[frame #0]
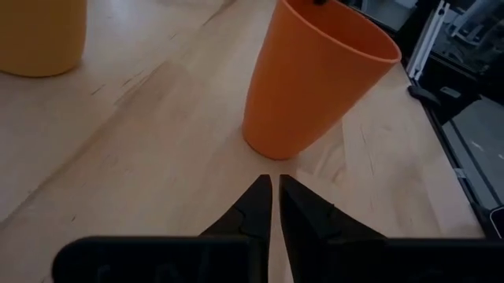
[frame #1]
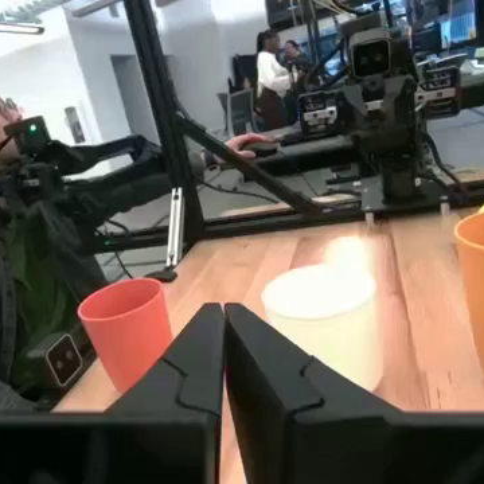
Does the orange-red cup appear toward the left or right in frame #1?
left
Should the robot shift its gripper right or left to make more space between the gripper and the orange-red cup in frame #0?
left
